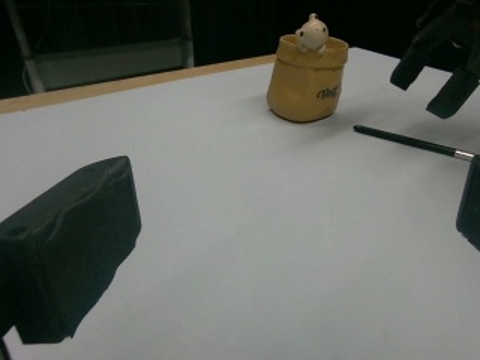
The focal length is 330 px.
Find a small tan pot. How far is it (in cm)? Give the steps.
Pixel: (308, 78)
Edge pixels: (297, 122), (320, 20)
Span in the image = √((320 - 297)² + (122 - 20)²) = 105 px
Real span ≈ 10.2 cm
Distance = focal length × real span / span in the image = 330 × 10.2 / 105 = 32.1 cm
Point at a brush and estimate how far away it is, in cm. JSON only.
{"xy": [408, 140], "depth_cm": 33.9}
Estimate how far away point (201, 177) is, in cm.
26.1
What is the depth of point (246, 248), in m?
0.202
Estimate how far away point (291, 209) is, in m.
0.236
